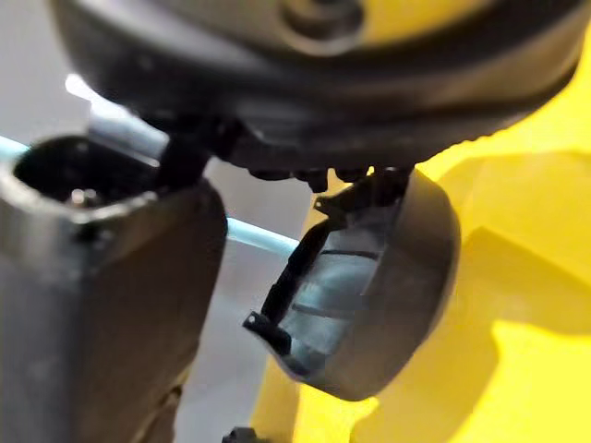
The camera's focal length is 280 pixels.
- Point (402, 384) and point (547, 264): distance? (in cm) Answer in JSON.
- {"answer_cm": 9.2}
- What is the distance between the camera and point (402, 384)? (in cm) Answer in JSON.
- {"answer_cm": 15.1}
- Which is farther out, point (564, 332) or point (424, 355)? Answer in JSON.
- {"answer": "point (424, 355)"}
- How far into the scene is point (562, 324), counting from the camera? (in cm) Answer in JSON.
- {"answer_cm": 9.7}
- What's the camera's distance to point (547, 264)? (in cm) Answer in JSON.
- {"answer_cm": 10.9}
